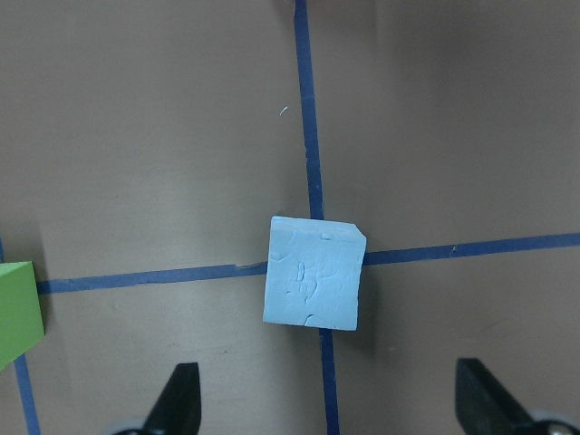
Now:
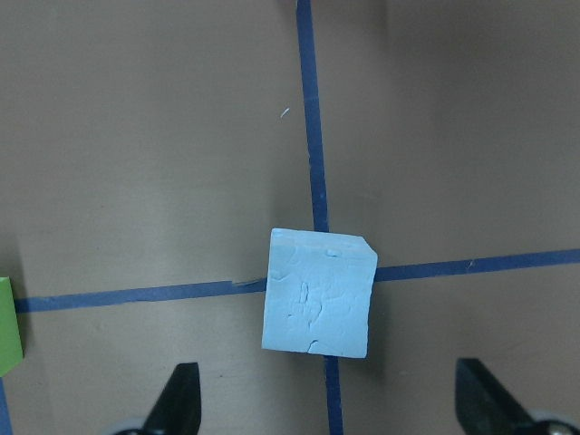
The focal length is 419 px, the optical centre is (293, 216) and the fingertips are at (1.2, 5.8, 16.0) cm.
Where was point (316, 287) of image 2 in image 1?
[311, 266]
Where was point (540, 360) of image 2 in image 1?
[523, 338]
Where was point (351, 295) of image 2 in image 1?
[342, 274]
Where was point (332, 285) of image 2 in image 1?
[325, 265]
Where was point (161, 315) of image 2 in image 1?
[171, 296]
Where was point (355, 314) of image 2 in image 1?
[347, 291]
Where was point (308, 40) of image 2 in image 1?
[305, 45]
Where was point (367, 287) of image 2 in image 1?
[357, 267]
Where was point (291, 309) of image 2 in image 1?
[289, 286]
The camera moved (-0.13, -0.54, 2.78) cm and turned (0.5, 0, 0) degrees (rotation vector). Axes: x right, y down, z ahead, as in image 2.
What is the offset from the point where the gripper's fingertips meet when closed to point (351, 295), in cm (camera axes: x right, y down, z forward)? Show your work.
In image 1: (342, 274)
Lens distortion: small
Corrected for the turn = (342, 274) rotated by (-0.5, 0, 0) degrees = (342, 278)
Disparity in y = 278 - 295 = -17 px
Pixels from centre = 278 - 216 = 62 px
Depth = (focal length * move down - pixels from centre * move ahead) / disparity = (419 * (-0.54) - 62 * 2.78) / (-17) = (-226.26 - 172.36) / (-17) = -398.62 / (-17) = 23.4 cm
Right of the camera = (x - centre x) * depth / focal length = (351 - 293) * 23.4 / 419 = 3.2 cm
Down from the camera = (y - centre y) * depth / focal length = (295 - 216) * 23.4 / 419 = 4.4 cm
Offset = (right, down, depth) - fingertips = (3.2, 4.4, 23.4) - (1.2, 5.8, 16.0) = (2.0, -1.4, 7.4) cm
Would closing now pinch that exact spot? no
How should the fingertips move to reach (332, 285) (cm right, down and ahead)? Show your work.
In image 1: (325, 265)
Lens distortion: small
Corrected for the turn = (325, 265) rotated by (-0.5, 0, 0) degrees = (325, 269)
Disparity in y = 269 - 285 = -16 px
Pixels from centre = 269 - 216 = 53 px
Depth = (focal length * move down - pixels from centre * move ahead) / disparity = (419 * (-0.54) - 53 * 2.78) / (-16) = (-226.26 - 147.34) / (-16) = -373.6 / (-16) = 23.4 cm
Right of the camera = (x - centre x) * depth / focal length = (332 - 293) * 23.4 / 419 = 2.2 cm
Down from the camera = (y - centre y) * depth / focal length = (285 - 216) * 23.4 / 419 = 3.9 cm
Offset = (right, down, depth) - fingertips = (2.2, 3.9, 23.4) - (1.2, 5.8, 16.0) = (1.0, -1.9, 7.4) cm
Would closing now pinch that exact spot? no
